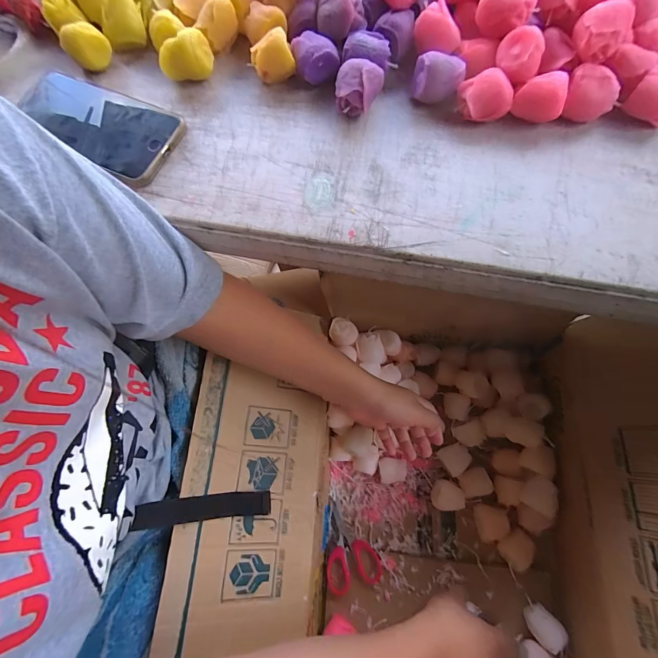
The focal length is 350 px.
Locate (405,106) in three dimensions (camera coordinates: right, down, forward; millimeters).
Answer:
(72, -210, 333)

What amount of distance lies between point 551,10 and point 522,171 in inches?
5.69

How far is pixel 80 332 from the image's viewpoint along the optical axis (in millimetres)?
251

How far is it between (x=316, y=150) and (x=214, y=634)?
47.5 cm

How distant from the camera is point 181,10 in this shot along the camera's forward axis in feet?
1.115

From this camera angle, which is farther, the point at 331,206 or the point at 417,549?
the point at 417,549

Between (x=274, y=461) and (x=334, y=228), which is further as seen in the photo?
(x=274, y=461)

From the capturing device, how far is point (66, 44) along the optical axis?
339mm

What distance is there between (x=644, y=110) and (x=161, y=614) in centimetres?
63.9

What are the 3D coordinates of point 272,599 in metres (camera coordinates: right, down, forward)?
(-0.061, 0.291, 0.379)

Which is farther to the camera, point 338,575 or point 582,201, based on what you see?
point 338,575

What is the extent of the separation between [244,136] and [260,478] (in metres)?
0.360

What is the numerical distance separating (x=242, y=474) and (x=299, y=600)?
0.492ft

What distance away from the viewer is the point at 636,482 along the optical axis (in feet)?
1.142

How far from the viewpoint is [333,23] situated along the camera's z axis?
32.1 cm

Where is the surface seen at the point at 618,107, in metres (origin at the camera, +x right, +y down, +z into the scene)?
(0.254, -0.194, 0.309)

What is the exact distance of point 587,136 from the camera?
1.034 ft

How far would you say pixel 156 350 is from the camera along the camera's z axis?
0.405 m

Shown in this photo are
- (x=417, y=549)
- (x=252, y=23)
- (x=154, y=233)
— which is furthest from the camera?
(x=417, y=549)

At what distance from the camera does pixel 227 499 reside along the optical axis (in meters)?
0.388

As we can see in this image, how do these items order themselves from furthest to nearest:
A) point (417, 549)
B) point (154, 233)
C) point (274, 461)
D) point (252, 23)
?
1. point (417, 549)
2. point (274, 461)
3. point (252, 23)
4. point (154, 233)

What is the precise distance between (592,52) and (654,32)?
72 mm

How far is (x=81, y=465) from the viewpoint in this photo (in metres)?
0.251
